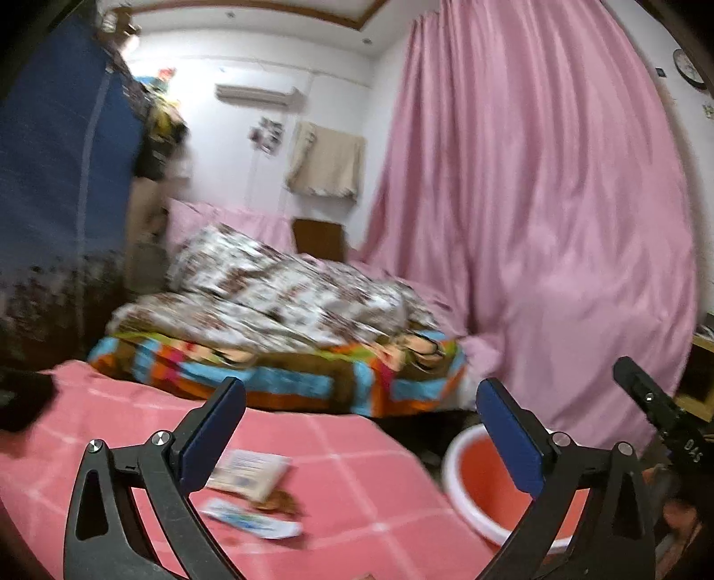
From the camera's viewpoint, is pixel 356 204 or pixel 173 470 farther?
pixel 356 204

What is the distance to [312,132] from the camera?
7.634 ft

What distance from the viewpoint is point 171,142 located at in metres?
1.740

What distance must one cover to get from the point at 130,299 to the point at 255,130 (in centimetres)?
193.7

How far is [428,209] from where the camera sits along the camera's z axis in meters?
1.436

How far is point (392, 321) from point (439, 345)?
237 mm

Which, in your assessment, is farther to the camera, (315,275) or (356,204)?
(356,204)

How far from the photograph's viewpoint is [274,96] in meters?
2.075

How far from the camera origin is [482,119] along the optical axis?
109.0 cm

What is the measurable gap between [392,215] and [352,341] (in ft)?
3.840

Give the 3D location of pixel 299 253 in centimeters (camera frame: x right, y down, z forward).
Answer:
(-53.8, -43.9, 246.2)

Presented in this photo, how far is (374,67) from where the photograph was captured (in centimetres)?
243.4

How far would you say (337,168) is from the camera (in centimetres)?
251.6

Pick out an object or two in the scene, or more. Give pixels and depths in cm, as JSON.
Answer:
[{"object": "orange bucket", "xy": [487, 486], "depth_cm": 39.5}, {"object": "pink checked cover", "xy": [348, 451], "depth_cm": 29.4}, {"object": "pink curtain", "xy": [536, 201], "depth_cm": 76.4}, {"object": "pale paper packet", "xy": [252, 475], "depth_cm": 19.9}, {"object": "white-blue wrapper", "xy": [252, 523], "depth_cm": 15.3}, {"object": "brown scrap", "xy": [281, 502], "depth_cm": 18.4}]

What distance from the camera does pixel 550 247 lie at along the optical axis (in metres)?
0.661

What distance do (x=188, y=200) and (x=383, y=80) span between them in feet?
7.823

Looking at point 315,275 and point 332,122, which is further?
point 332,122

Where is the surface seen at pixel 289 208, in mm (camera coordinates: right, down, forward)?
(-672, -918, 2535)
